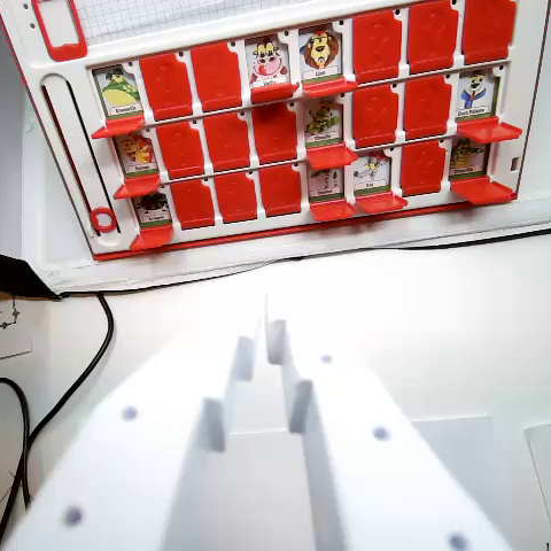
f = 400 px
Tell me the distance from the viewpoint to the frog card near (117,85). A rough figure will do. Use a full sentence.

From the look of it, the frog card near (117,85) is 25 cm from the camera.

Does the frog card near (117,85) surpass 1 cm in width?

yes

